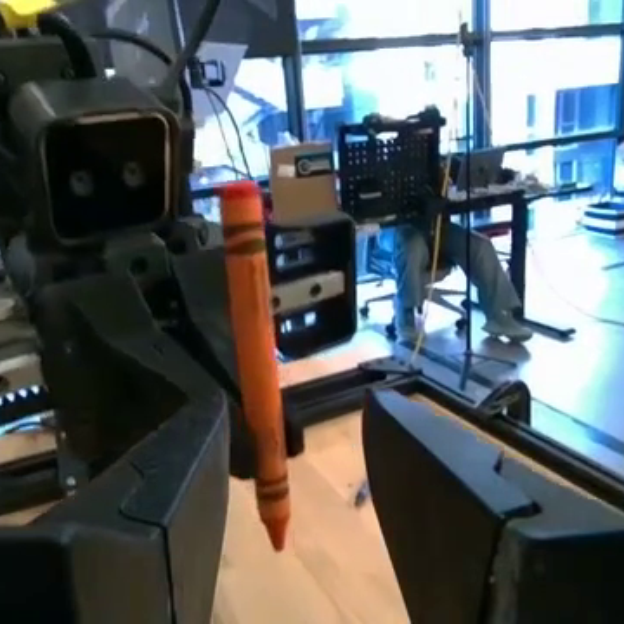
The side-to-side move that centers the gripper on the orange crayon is 0.012m to the left.
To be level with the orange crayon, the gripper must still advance 0.017m.
